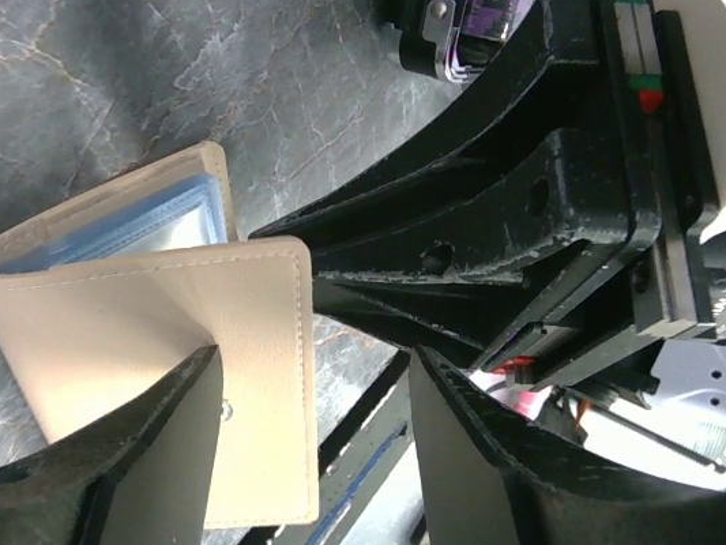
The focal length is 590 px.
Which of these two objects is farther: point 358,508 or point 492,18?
point 358,508

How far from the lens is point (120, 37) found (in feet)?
0.462

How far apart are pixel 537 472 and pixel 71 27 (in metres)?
0.131

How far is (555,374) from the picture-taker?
0.557 ft

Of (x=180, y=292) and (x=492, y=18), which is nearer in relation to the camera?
(x=180, y=292)

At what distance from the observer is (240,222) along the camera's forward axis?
20.8 cm

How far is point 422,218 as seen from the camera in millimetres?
151

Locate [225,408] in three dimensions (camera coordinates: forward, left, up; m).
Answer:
(0.155, 0.037, -0.036)

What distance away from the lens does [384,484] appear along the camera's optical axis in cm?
49.0

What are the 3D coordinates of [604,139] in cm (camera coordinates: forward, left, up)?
(11.4, -4.5, 2.5)

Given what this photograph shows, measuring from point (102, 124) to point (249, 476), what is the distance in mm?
104

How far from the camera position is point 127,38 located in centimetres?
14.3

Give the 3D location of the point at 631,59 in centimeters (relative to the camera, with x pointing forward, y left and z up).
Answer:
(12.1, -5.3, 4.2)

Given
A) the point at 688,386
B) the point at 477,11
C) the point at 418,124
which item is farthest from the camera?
the point at 688,386

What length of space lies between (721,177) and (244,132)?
0.134 metres

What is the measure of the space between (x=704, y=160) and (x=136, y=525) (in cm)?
11.3

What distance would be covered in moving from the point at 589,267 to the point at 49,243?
12.3 centimetres

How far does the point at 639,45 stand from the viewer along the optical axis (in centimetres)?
12.3

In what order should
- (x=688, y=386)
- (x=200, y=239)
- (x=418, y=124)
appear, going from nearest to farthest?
(x=200, y=239)
(x=418, y=124)
(x=688, y=386)

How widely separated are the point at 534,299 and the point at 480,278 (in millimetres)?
13

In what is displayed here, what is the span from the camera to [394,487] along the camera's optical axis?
1.691 feet

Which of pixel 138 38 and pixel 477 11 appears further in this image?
pixel 477 11

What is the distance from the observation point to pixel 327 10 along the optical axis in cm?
20.3
